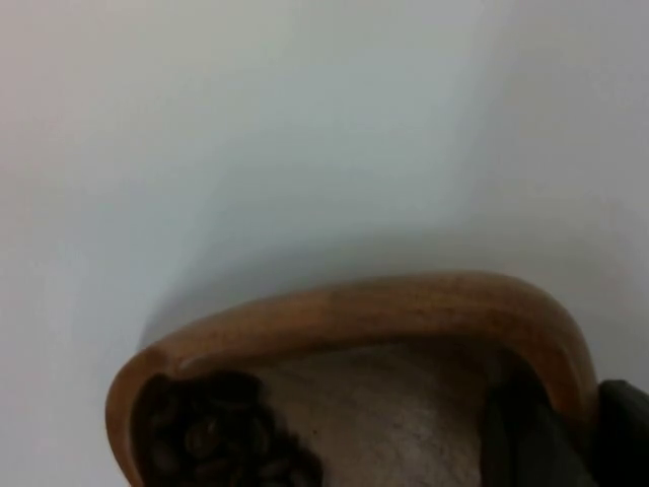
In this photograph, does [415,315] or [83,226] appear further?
[83,226]

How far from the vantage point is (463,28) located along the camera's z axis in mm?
130

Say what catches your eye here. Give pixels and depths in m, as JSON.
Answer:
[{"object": "cup", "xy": [406, 316], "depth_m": 0.107}]

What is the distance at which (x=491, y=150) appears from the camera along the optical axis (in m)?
0.130

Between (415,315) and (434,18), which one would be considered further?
(434,18)

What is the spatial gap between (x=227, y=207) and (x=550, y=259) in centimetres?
7.0

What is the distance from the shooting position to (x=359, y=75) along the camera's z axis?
13.3 cm

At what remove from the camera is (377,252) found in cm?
13.4

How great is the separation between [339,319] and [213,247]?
0.136 ft

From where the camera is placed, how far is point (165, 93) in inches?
5.41

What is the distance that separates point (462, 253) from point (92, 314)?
84 mm

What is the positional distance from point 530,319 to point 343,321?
0.032m

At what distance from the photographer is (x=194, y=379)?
122 millimetres

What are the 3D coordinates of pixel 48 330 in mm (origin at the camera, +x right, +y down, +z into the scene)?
(-63, 16, 142)

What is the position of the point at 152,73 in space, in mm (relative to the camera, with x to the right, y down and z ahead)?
(-38, -42, 138)

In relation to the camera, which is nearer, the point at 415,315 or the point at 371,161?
the point at 415,315

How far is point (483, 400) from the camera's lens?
11.9cm

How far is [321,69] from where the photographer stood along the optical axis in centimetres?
13.4
